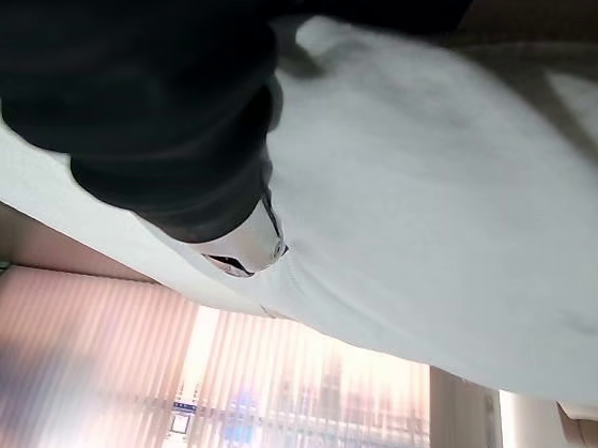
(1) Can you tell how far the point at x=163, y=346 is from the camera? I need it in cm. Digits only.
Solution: 184
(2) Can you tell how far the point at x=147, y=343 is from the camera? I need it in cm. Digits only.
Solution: 184
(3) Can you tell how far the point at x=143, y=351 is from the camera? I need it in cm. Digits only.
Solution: 183
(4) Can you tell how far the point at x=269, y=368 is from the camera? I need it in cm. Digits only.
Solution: 184
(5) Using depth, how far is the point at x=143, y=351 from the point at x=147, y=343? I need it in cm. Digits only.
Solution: 4
